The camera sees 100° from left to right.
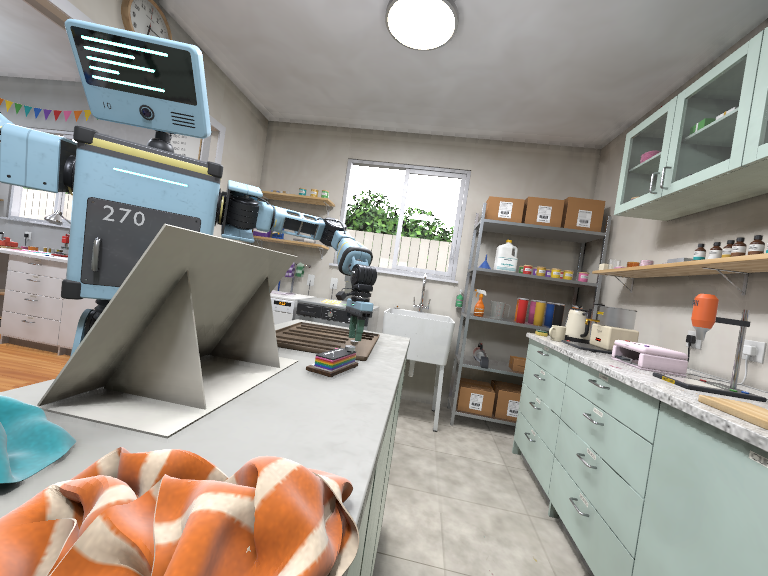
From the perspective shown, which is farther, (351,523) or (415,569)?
(415,569)

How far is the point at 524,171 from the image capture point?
2947mm

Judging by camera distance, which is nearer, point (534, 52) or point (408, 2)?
point (408, 2)

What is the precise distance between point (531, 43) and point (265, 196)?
8.098ft

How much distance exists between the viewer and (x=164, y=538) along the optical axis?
8.11 inches

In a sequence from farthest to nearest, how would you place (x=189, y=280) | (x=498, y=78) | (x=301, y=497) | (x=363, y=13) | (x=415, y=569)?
(x=498, y=78), (x=363, y=13), (x=415, y=569), (x=189, y=280), (x=301, y=497)

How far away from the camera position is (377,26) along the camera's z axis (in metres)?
1.85

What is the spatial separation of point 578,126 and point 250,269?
2930mm

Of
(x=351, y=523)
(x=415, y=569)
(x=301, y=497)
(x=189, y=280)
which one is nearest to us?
(x=301, y=497)

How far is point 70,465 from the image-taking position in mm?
328

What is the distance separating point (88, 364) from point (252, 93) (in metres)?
3.04

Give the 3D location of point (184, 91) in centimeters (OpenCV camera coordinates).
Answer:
(-54.1, -53.3, 86.7)

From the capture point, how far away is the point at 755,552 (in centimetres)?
70.1

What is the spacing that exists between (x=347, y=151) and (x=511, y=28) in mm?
1772

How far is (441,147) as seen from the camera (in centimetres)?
304.3

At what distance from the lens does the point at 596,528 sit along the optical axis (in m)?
1.25

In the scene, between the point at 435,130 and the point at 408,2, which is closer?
the point at 408,2

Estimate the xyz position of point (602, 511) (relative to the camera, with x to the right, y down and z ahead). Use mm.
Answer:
(839, 859, 1229)

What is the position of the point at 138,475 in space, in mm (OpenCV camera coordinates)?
(-200, 153, 260)

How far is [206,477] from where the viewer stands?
0.944 feet

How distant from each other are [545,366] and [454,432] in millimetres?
966

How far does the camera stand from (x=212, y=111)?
2476 millimetres

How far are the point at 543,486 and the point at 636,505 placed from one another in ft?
2.55
